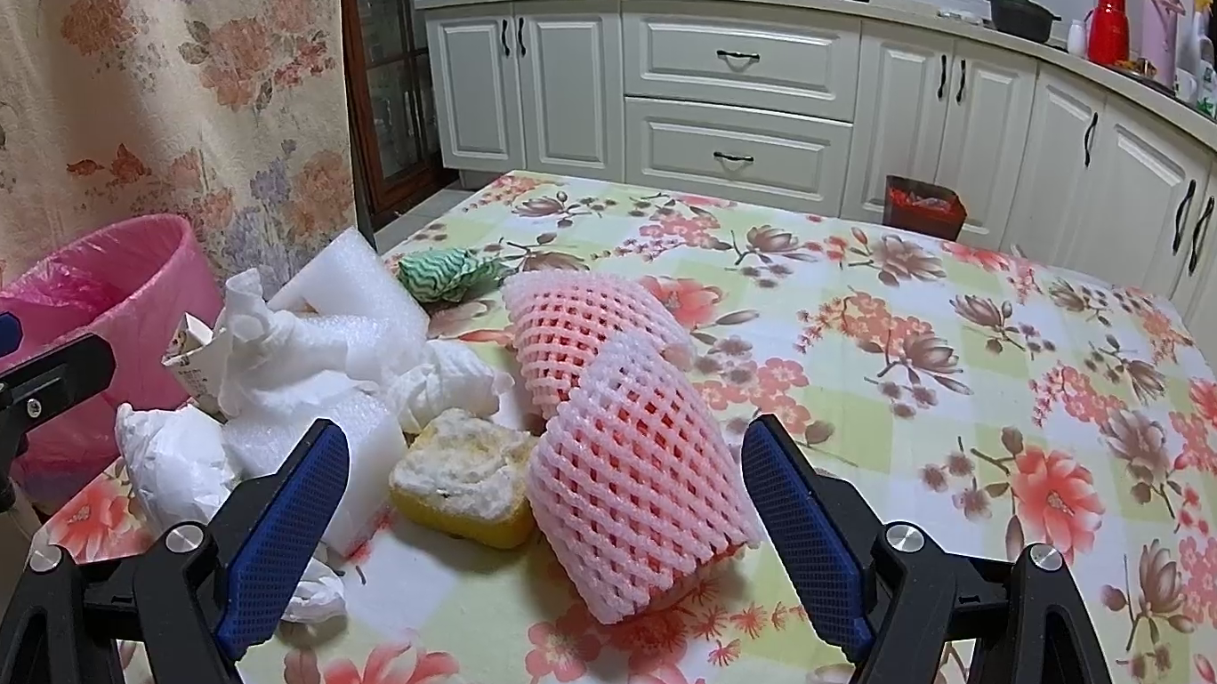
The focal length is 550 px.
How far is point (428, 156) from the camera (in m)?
2.29
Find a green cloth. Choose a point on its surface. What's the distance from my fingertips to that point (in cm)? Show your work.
Where the fingertips would meet: pixel (550, 433), depth ≈ 12.9 cm
Green cloth: pixel (436, 274), depth ≈ 37.7 cm
Forward = object depth − fingertip depth = 37.7 − 12.9 = 24.8 cm
Right of the fingertips ≈ -7.7 cm
Down from the fingertips ≈ -4.2 cm
Distance = √(forward² + right² + down²) = √(24.8² + (-7.7)² + (-4.2)²) = 26.3 cm
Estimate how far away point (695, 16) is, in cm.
146.3
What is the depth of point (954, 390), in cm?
26.9
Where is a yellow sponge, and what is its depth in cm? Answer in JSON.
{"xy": [455, 482], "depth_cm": 21.8}
